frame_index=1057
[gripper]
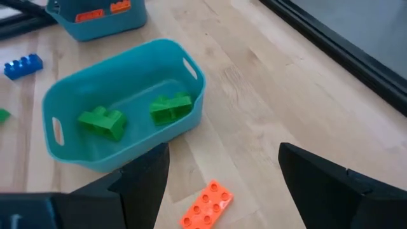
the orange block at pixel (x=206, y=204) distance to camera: 235 mm
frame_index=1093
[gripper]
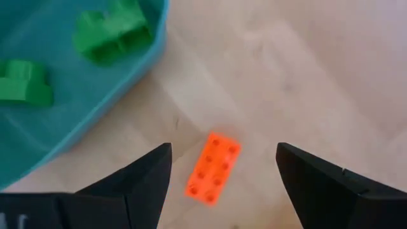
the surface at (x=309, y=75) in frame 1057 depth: 354 mm
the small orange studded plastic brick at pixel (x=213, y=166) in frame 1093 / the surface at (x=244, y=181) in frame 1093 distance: 43 mm
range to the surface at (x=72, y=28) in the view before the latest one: 437 mm
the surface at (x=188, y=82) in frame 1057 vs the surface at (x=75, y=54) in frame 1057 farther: The surface at (x=75, y=54) in frame 1057
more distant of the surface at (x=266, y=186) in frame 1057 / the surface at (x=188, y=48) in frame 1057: The surface at (x=188, y=48) in frame 1057
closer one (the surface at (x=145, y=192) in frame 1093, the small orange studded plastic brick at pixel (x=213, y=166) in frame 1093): The surface at (x=145, y=192) in frame 1093
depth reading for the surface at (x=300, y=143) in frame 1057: 287 mm
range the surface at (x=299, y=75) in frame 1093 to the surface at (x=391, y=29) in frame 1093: 107 mm
